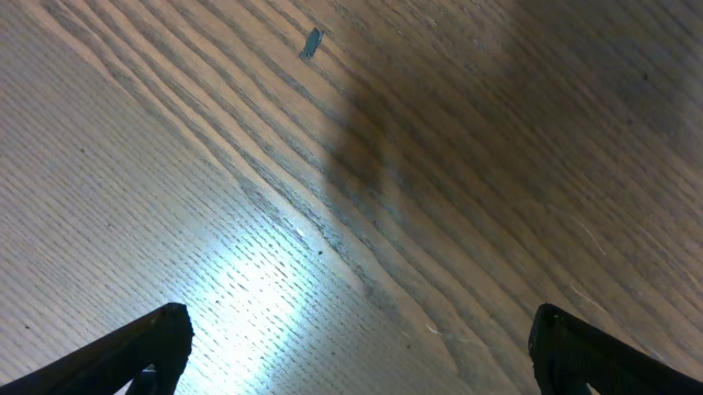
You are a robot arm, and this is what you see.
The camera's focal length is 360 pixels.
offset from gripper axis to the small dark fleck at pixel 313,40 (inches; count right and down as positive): (-0.7, -2.6)
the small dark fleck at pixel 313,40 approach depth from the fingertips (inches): 4.3
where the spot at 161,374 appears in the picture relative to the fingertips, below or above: below
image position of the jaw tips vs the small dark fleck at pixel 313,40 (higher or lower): lower
